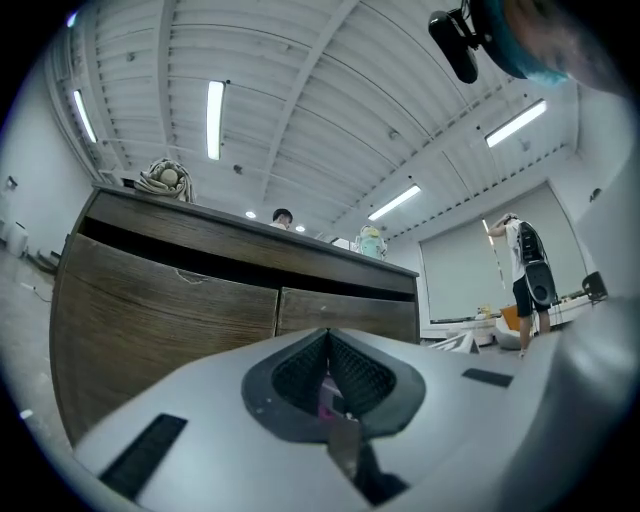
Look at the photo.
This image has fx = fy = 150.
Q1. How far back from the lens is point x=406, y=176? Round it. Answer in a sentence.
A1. In this image, the depth of point x=406, y=176 is roughly 2.21 m.

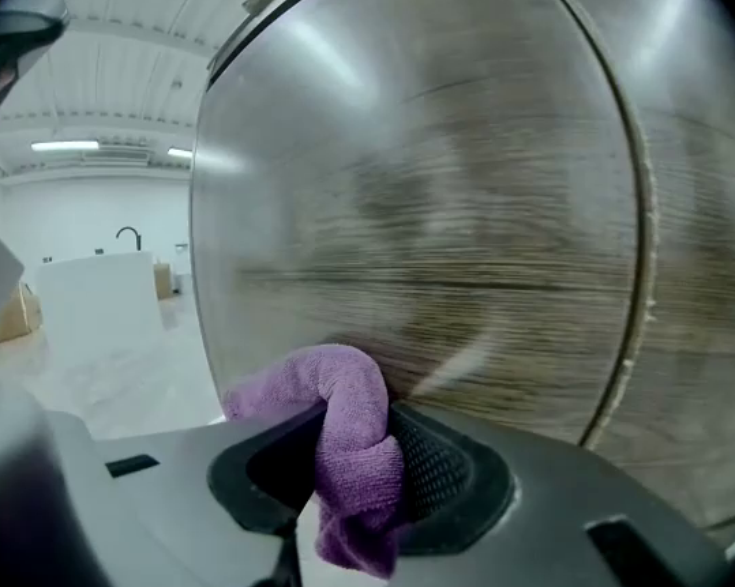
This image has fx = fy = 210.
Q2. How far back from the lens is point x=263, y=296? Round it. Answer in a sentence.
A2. In this image, the depth of point x=263, y=296 is roughly 0.15 m.

